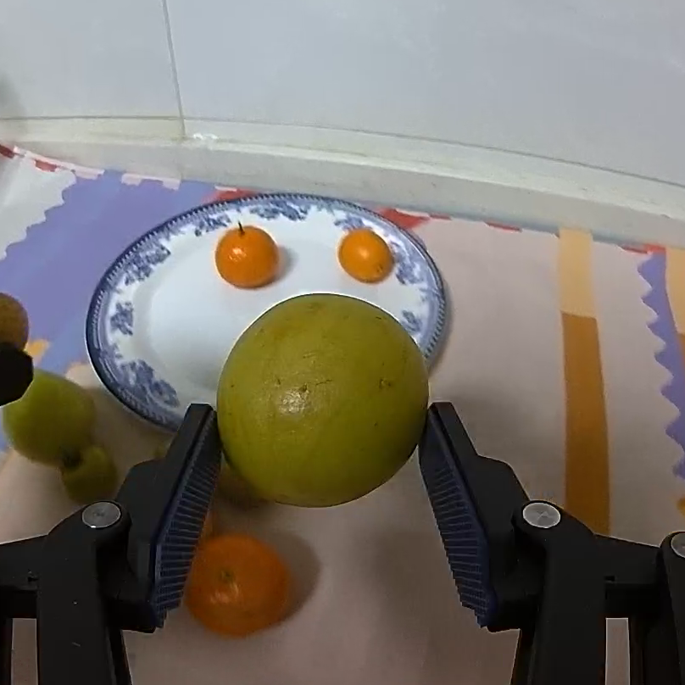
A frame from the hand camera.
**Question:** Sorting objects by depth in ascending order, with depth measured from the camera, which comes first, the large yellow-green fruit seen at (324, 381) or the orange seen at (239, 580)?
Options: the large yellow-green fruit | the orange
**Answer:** the large yellow-green fruit

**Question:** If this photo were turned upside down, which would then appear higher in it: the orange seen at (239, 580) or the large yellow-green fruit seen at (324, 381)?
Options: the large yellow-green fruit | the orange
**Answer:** the orange

